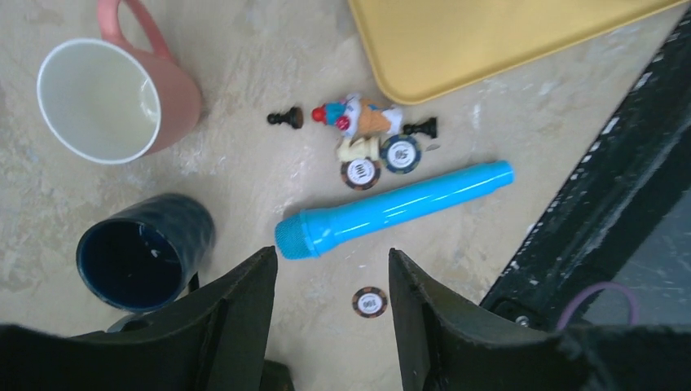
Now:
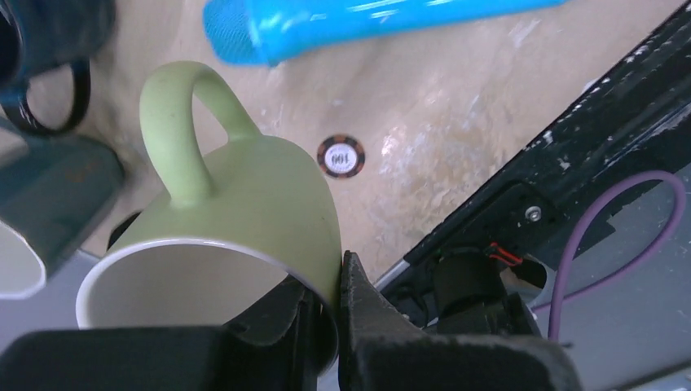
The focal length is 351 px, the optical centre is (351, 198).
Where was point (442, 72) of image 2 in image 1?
[429, 236]
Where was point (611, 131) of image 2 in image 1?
[558, 253]
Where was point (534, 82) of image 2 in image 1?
[493, 232]
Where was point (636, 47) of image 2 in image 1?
[551, 202]
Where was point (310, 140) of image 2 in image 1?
[345, 293]
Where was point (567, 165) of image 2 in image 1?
[536, 282]
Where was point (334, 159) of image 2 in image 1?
[365, 304]
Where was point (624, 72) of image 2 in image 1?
[549, 217]
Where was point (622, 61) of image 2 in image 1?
[545, 212]
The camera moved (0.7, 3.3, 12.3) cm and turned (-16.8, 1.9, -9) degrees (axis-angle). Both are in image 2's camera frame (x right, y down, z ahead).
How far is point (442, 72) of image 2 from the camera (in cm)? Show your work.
In image 1: (429, 236)
Lens distortion: small
Corrected for the turn = (429, 236) rotated by (16.8, -1.9, 9) degrees = (419, 144)
Parallax in y = 144 - 72 = 72 px
Pixels from centre = 144 - 198 = -54 px
Depth = (focal length * move down - pixels from centre * move ahead) / parallax = (351 * 3.3 - (-54) * 12.3) / 72 = (1158.3 - (-664.2)) / 72 = 1822.5 / 72 = 25.3 cm
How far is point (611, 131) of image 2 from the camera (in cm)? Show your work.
In image 1: (558, 253)
Lens distortion: small
Corrected for the turn = (558, 253) rotated by (16.8, -1.9, 9) degrees = (537, 180)
Parallax in x = 537 - 611 = -74 px
Pixels from centre = 537 - 351 = 186 px
Depth = (focal length * move right - pixels from centre * move ahead) / parallax = (351 * 0.7 - 186 * 12.3) / (-74) = (245.7 - 2287.8) / (-74) = -2042.1 / (-74) = 27.6 cm
